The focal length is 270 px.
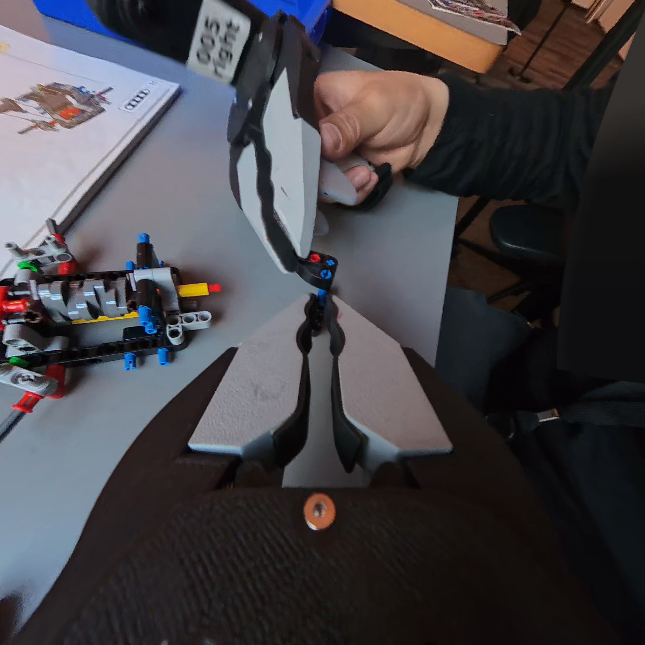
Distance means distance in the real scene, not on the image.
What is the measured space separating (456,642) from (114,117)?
1.164 ft

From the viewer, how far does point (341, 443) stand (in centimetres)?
7.5

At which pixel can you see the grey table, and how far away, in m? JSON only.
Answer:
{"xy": [174, 191], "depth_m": 0.216}

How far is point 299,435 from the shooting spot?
7.5 cm

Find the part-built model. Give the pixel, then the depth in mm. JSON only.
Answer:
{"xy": [104, 310], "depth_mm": 139}

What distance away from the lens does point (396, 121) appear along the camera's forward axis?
192 mm

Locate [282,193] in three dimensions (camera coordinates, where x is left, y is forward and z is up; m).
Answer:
(0.020, 0.132, 0.063)

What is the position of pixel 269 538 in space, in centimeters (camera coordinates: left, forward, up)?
(0.9, 4.6, -3.7)

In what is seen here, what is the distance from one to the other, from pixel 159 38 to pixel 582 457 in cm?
38.8

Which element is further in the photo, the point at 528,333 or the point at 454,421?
the point at 528,333

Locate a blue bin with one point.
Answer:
[323,17]

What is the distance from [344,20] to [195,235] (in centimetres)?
44.2

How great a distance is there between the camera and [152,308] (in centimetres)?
13.0

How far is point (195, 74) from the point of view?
0.298 metres

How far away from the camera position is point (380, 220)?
252 millimetres

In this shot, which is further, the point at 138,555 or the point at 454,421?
the point at 454,421

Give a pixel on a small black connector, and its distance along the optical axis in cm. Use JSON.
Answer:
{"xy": [319, 268], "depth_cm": 13.1}

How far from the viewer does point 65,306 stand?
132 millimetres

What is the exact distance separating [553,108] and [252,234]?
29.7 centimetres

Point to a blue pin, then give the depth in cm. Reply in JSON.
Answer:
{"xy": [321, 296], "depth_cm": 13.2}

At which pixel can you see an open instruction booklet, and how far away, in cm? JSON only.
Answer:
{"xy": [70, 115], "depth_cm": 22.3}

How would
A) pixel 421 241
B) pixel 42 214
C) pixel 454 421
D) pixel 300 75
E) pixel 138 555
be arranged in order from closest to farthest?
pixel 138 555, pixel 454 421, pixel 300 75, pixel 42 214, pixel 421 241

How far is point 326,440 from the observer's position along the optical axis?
155 mm
